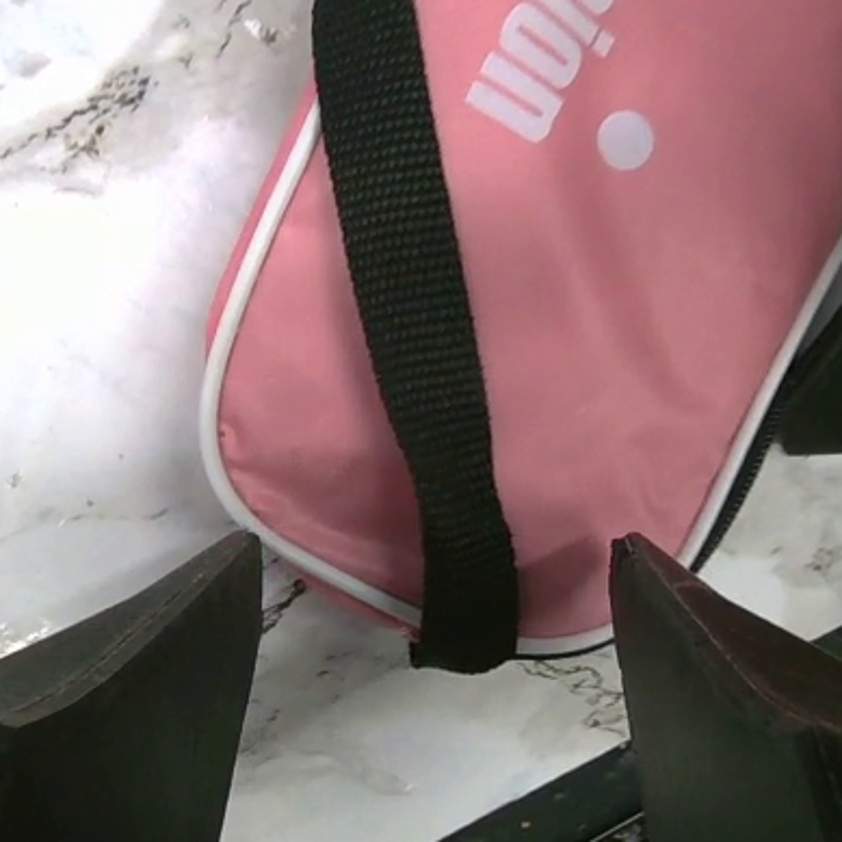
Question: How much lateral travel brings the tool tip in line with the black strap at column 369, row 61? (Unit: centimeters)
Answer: left 1.1

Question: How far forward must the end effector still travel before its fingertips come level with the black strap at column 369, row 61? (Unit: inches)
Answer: 2.2

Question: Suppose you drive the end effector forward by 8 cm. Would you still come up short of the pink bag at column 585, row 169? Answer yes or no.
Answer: No

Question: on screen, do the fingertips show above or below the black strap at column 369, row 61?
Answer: Below

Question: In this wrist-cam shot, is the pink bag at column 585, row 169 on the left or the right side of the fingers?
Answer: right

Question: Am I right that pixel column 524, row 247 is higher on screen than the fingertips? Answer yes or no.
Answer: Yes

